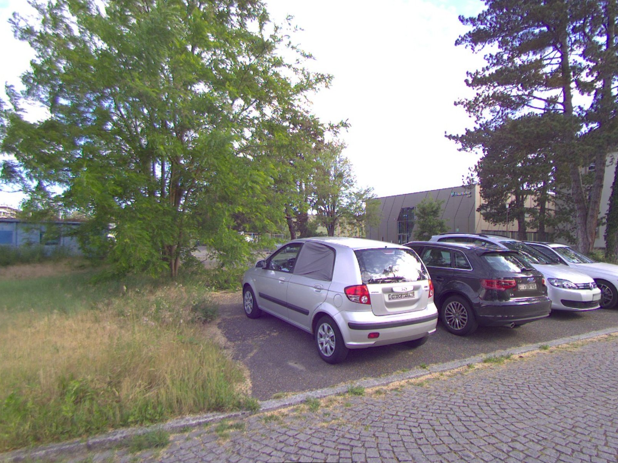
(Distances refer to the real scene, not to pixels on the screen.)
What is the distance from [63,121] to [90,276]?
411 centimetres

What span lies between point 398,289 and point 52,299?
6384 millimetres

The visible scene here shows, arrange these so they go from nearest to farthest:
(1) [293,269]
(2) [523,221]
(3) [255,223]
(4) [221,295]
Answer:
(1) [293,269] < (3) [255,223] < (4) [221,295] < (2) [523,221]

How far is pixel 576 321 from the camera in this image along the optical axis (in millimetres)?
7296

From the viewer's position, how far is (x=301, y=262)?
17.7 ft

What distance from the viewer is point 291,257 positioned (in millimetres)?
5523

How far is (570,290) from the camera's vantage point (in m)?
7.43

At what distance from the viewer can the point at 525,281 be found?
5.86 metres

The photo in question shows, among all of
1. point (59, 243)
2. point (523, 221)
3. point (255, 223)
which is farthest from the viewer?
point (523, 221)

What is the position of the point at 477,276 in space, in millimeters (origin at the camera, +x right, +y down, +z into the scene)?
(2626, 681, 5915)

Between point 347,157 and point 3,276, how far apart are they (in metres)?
39.8

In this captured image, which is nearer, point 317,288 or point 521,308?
point 317,288

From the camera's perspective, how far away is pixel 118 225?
6541mm

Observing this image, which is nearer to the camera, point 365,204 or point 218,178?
point 218,178

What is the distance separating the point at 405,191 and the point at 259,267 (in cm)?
6899

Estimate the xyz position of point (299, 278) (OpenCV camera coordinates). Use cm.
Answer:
(-13, 62, 522)

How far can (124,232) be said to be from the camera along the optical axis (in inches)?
254

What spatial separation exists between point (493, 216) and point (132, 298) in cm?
4643

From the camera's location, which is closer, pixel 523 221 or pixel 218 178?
pixel 218 178

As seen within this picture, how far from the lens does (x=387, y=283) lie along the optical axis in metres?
4.58

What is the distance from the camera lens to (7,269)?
425 inches

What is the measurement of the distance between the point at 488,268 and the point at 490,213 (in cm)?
4513

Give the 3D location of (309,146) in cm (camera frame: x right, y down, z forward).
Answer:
(2, -198, 924)
